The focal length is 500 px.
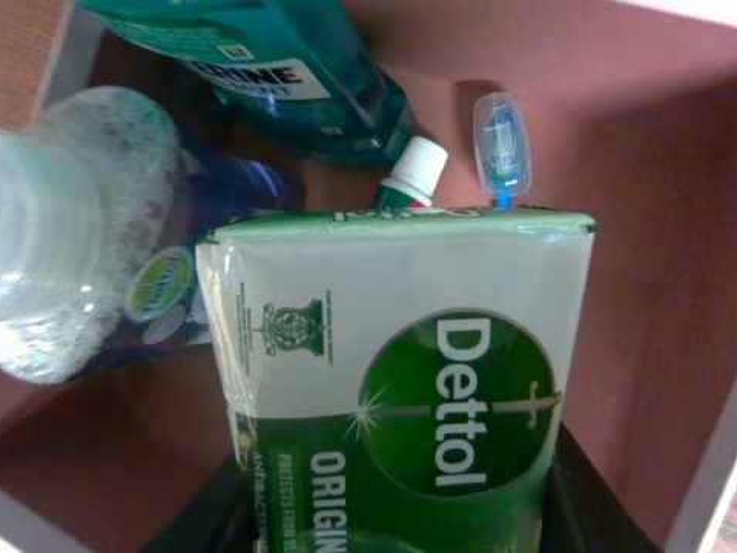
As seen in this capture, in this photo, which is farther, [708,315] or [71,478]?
[71,478]

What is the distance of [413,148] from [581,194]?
66mm

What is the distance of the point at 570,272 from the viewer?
2.63 inches

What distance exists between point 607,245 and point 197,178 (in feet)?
0.47

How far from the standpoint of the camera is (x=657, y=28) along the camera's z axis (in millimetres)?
115

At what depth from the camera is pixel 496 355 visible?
2.64 inches

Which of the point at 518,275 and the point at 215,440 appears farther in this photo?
the point at 215,440

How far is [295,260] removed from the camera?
0.06 meters

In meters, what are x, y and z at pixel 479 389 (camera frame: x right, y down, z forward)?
(0.015, 0.015, 0.068)

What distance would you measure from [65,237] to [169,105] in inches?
3.54

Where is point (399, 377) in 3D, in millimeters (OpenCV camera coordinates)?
(4, 13, 67)

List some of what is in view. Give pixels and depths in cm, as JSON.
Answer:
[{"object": "Dettol soap pack", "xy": [416, 415], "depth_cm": 6.8}]

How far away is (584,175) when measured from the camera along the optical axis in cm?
18.8

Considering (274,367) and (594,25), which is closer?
(274,367)

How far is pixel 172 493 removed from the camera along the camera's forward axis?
19.3 centimetres

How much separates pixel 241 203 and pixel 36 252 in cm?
6.8

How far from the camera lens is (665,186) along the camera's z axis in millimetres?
180

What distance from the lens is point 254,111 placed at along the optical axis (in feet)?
0.54
